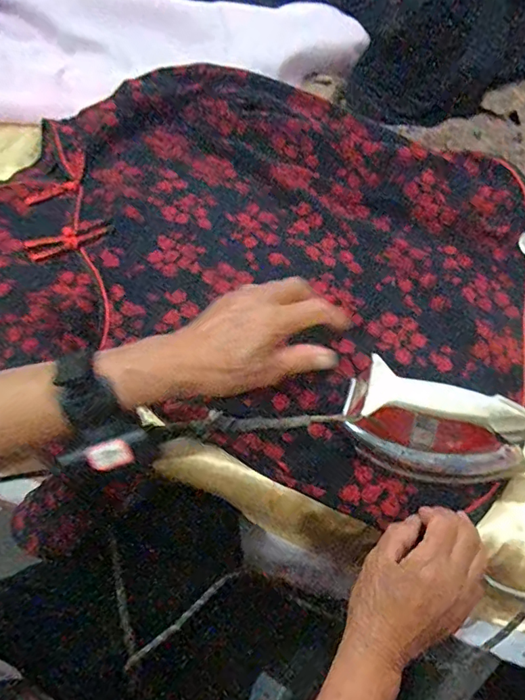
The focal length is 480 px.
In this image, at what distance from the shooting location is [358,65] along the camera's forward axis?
0.753 meters

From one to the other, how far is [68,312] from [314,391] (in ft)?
0.867

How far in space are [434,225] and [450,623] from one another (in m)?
0.436

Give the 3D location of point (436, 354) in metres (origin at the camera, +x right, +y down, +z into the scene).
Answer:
(0.184, 0.006, 0.498)

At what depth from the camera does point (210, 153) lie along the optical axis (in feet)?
2.169

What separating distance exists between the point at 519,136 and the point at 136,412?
0.625 meters

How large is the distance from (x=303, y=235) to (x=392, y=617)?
418 mm

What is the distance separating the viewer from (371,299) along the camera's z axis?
54.1 centimetres

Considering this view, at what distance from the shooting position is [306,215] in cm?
60.5

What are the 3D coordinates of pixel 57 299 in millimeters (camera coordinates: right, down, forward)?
(-210, -51, 518)

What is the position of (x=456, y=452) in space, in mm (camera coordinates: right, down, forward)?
(176, 94, 424)

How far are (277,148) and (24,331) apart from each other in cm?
39.4

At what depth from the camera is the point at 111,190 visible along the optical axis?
2.041 ft

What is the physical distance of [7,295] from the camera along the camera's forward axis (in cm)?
52.2

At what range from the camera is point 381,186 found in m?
0.626

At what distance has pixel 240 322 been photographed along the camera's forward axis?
380 mm

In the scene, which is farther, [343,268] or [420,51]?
[420,51]

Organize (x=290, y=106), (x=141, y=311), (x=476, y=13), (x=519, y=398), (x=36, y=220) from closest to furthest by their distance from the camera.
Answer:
1. (x=519, y=398)
2. (x=141, y=311)
3. (x=36, y=220)
4. (x=290, y=106)
5. (x=476, y=13)

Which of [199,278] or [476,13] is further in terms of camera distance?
[476,13]

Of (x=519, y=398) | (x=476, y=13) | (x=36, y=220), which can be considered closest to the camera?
(x=519, y=398)

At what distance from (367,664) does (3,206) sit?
1.994 feet

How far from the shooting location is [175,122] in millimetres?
678
